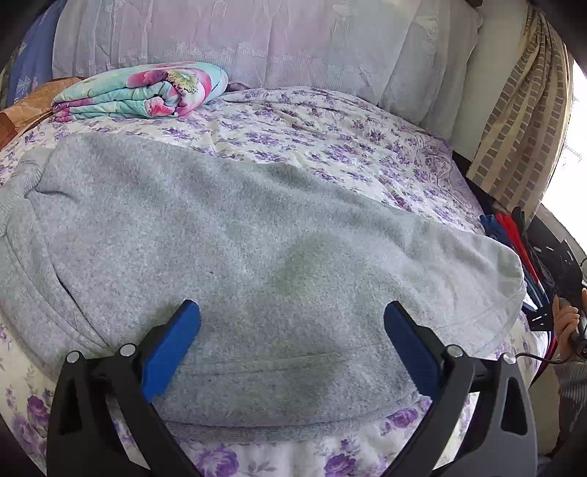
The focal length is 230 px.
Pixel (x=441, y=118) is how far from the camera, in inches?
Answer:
Roughly 30.9 inches from the viewpoint.
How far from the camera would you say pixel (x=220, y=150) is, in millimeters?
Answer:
About 307 millimeters from the camera.
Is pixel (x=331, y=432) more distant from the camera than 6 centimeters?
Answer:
Yes
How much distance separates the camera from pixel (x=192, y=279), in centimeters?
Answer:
Roughly 11.5 centimeters.
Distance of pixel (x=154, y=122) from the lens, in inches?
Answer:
12.5 inches from the camera.
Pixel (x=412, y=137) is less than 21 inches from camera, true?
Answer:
No
